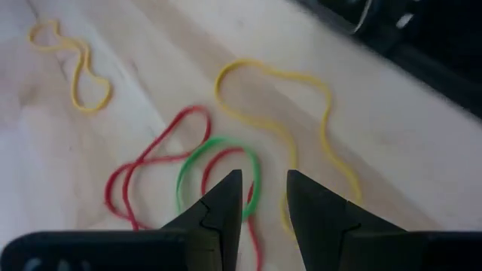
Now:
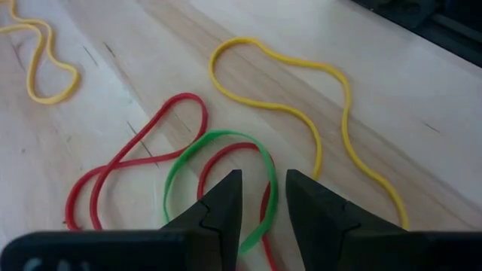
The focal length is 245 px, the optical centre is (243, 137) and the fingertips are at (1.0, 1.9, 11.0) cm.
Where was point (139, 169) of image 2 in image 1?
[158, 165]
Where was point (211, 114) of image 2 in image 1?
[213, 124]
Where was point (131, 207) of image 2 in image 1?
[152, 194]
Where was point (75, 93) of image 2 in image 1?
[108, 102]
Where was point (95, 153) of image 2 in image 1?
[124, 152]
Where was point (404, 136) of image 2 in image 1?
[363, 145]
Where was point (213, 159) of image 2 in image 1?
[214, 159]
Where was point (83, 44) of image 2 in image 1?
[113, 61]
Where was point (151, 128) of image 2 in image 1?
[168, 133]
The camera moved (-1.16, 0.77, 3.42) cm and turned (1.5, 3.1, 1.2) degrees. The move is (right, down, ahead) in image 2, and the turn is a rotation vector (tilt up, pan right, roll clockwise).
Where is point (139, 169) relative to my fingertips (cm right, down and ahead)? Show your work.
Match in image 1: (158, 165)
Lens distortion: small
Without the rotation = (158, 165) rotated by (-1.5, -3.1, -1.2) degrees = (143, 174)
Disparity in y = 174 − 169 = 5 px, too small to triangulate
Estimated depth ≈ 12.4 cm
Right of the camera = (x − centre x) × depth ÷ focal length = (139 − 243) × 12.4 ÷ 245 = -5.3 cm
Down from the camera = (y − centre y) × depth ÷ focal length = (169 − 137) × 12.4 ÷ 245 = 1.6 cm
From the fingertips = (right, down, depth) − fingertips = (-5.3, 1.6, 12.4) − (1.0, 1.9, 11.0) = (-6.3, -0.3, 1.4) cm
Between the fingers? no
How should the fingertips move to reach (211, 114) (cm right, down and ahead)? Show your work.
Match in image 1: (213, 124)
Lens distortion: small
Without the rotation = (213, 124) rotated by (-1.5, -3.1, -1.2) degrees = (199, 131)
Disparity in y = 131 − 114 = 17 px
Pixels from centre = 131 − 137 = -6 px
Depth = (focal length × move down − pixels from centre × move ahead) ÷ disparity = (245 × 0.77 − (-6) × 3.42) ÷ 17 = (188.65 − (-20.52)) ÷ 17 = 209.17 ÷ 17 = 12.3 cm
Right of the camera = (x − centre x) × depth ÷ focal length = (211 − 243) × 12.3 ÷ 245 = -1.6 cm
Down from the camera = (y − centre y) × depth ÷ focal length = (114 − 137) × 12.3 ÷ 245 = -1.2 cm
From the fingertips = (right, down, depth) − fingertips = (-1.6, -1.2, 12.3) − (1.0, 1.9, 11.0) = (-2.6, -3.1, 1.3) cm
Between the fingers? no
